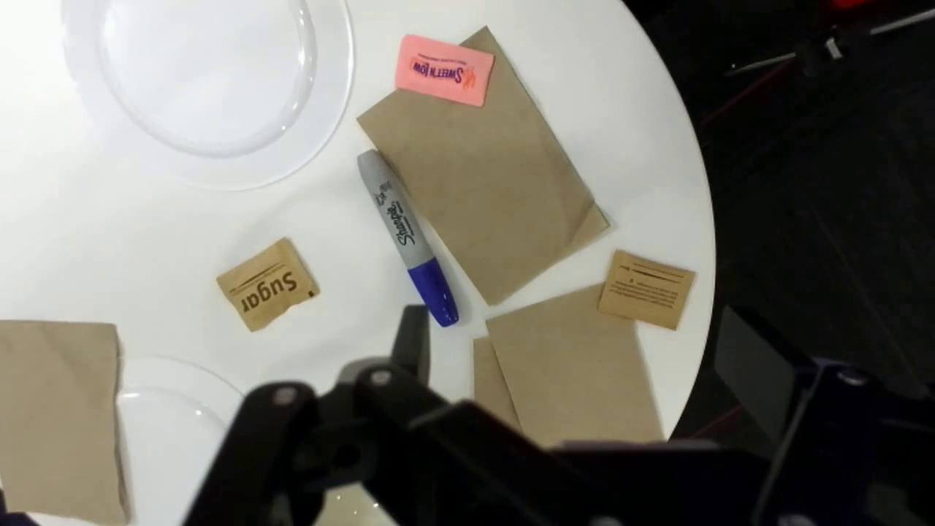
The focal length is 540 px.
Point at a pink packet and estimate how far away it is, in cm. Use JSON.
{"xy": [445, 69], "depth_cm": 36.1}
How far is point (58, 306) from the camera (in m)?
0.400
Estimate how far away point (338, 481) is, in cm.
11.5
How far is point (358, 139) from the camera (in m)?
0.374
